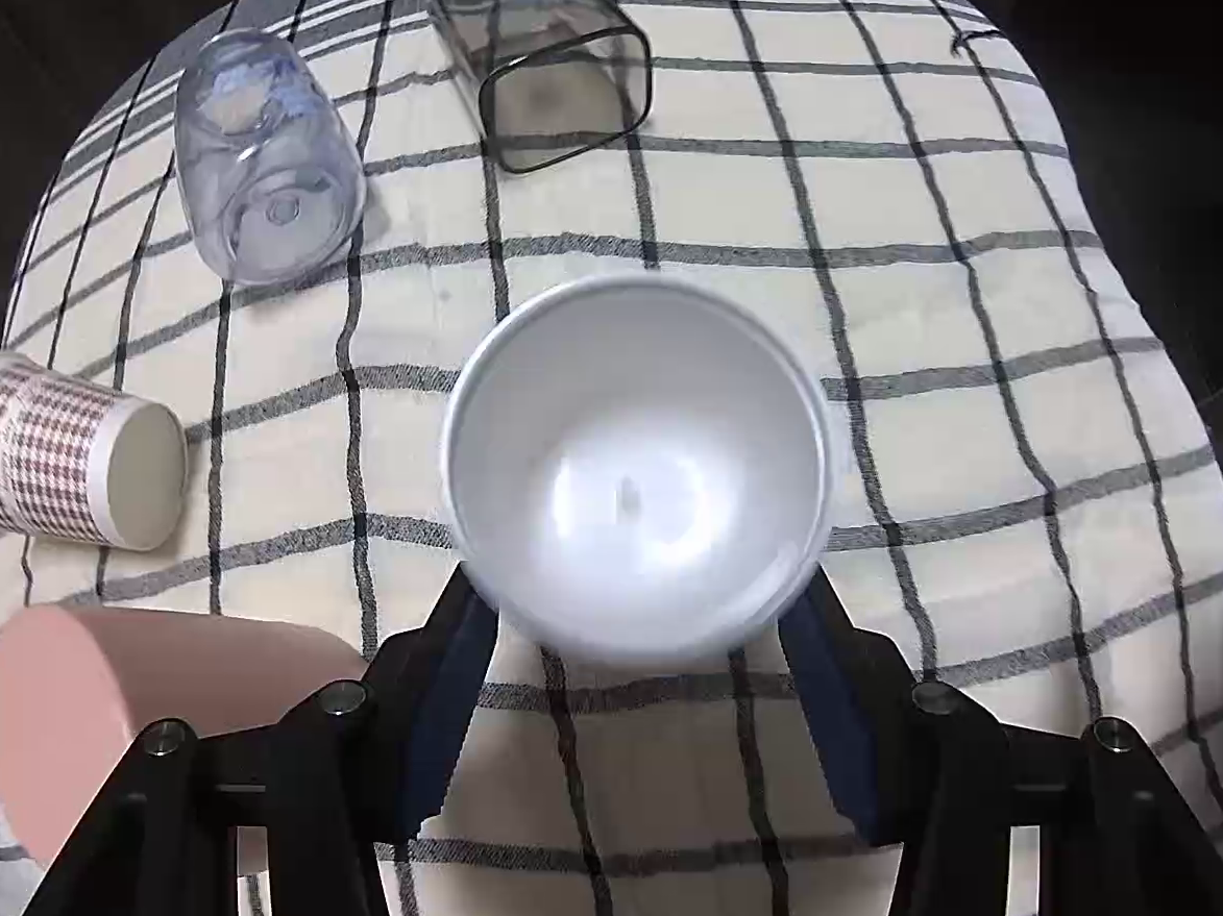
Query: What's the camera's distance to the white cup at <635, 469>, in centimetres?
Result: About 9.8 centimetres
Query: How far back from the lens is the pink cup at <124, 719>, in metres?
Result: About 0.071 metres
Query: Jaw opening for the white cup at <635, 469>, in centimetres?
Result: About 5.9 centimetres
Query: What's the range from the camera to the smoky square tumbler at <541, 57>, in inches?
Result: About 7.5 inches
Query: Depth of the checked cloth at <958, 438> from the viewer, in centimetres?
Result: About 19.4 centimetres
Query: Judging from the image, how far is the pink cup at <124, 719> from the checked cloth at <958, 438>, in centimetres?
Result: About 23.0 centimetres
